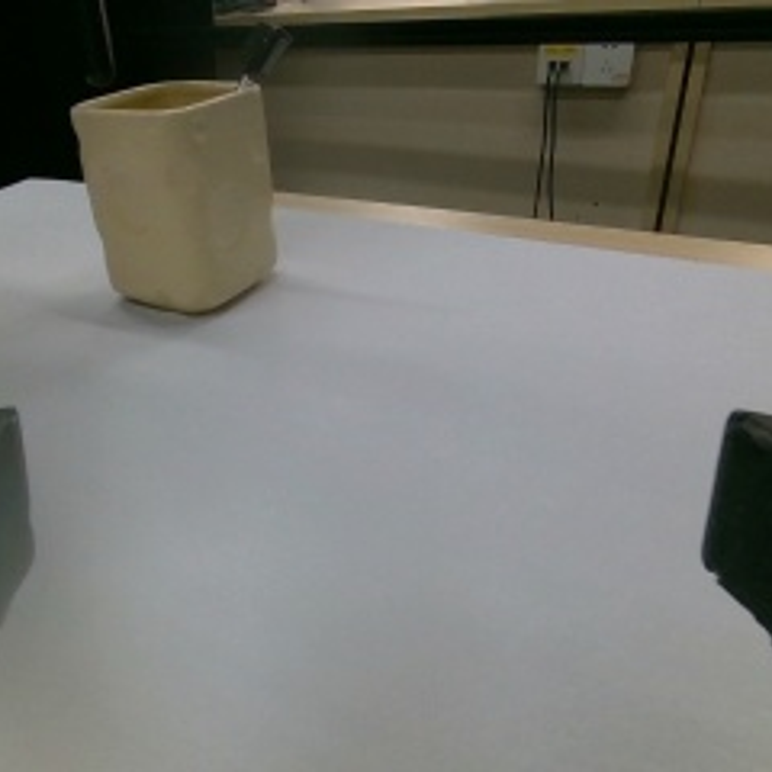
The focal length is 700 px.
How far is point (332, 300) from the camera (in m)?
0.387
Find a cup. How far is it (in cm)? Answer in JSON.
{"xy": [175, 194], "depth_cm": 34.2}
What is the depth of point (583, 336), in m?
0.329
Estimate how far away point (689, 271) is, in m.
0.383
